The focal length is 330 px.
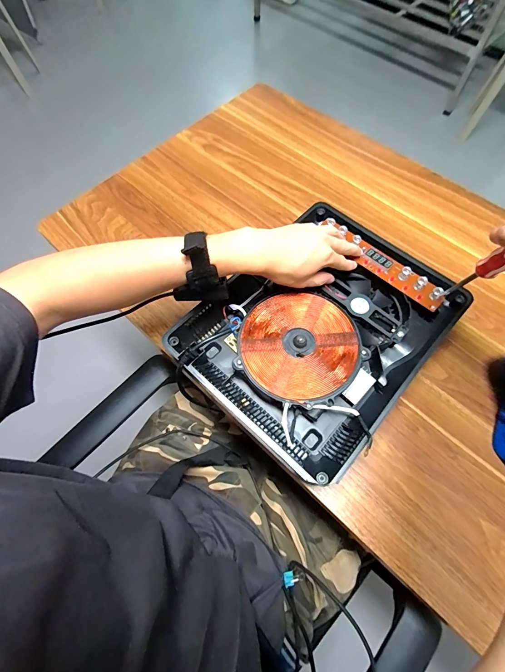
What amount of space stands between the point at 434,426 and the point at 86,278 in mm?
456

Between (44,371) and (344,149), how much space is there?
101.6 centimetres

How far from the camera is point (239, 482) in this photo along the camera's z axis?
0.537m

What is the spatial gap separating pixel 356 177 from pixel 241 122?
0.276m

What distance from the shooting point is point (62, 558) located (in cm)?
25.5

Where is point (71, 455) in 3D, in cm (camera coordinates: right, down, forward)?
(-27.8, 18.3, 51.2)

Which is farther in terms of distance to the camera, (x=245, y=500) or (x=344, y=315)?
(x=245, y=500)

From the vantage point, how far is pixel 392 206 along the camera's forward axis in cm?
60.6

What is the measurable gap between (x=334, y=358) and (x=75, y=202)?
1.790ft

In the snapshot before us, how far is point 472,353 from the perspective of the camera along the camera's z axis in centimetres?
48.4

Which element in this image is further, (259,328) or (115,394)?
(115,394)

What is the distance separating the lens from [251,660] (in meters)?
0.370

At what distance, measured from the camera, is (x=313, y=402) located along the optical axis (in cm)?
40.3

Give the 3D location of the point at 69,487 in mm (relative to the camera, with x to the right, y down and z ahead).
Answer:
(-194, 161, 353)

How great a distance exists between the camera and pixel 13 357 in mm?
303

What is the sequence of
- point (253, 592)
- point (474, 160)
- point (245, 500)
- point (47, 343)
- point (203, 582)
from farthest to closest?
1. point (474, 160)
2. point (47, 343)
3. point (245, 500)
4. point (253, 592)
5. point (203, 582)

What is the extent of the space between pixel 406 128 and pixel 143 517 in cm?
254.0

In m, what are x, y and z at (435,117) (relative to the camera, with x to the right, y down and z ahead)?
(1.089, -1.306, 1.982)

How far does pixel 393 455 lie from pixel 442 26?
2.432 m

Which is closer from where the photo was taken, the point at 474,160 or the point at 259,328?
the point at 259,328

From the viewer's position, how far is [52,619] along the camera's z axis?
0.687 feet

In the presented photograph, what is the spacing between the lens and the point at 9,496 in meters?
0.275

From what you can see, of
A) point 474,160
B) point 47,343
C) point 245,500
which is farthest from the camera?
point 474,160
